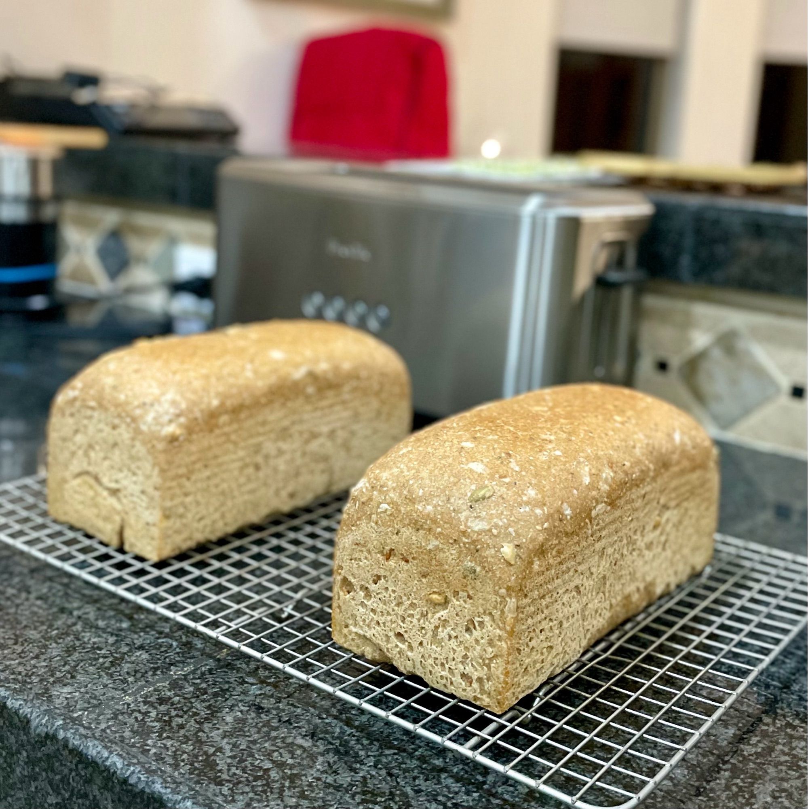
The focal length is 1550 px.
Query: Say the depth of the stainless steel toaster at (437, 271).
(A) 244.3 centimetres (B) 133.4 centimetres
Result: B
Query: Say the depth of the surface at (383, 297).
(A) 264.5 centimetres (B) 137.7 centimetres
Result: B
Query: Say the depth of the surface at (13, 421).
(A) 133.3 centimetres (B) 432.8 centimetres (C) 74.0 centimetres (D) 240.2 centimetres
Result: A
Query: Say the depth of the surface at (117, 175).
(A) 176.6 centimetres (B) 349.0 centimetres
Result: A
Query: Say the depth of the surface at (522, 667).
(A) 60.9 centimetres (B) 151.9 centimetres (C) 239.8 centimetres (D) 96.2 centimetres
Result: D
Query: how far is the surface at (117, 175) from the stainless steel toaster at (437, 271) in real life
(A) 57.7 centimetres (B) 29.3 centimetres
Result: A
